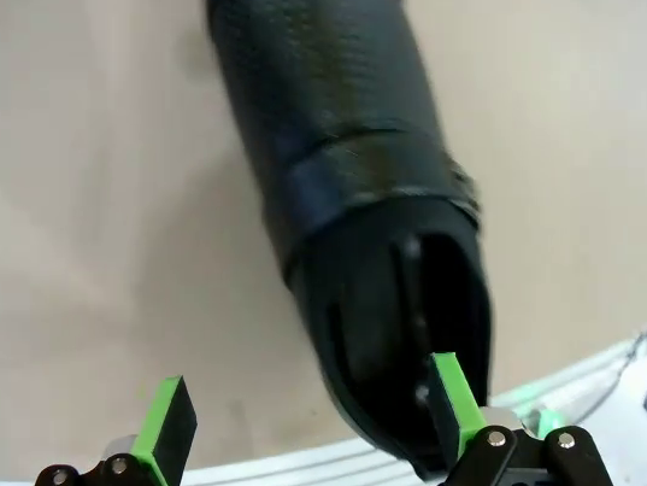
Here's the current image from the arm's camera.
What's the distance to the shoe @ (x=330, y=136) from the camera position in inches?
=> About 5.1 in.
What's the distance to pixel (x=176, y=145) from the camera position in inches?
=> About 7.5 in.
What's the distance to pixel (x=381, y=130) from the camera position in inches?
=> About 5.1 in.
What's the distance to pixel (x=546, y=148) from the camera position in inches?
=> About 9.1 in.
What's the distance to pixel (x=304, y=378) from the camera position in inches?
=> About 9.6 in.
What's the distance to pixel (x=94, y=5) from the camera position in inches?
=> About 6.3 in.
